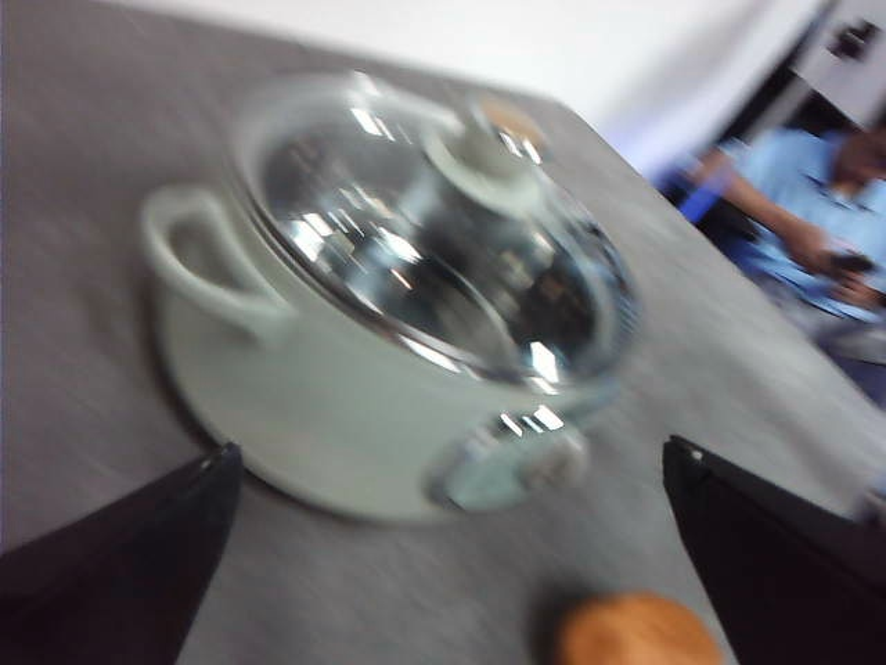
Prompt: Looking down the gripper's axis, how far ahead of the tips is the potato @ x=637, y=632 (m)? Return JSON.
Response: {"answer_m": 0.131}

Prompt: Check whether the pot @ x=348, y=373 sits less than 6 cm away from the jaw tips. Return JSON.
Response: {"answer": false}

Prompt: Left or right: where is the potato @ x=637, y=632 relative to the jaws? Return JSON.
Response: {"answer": "right"}

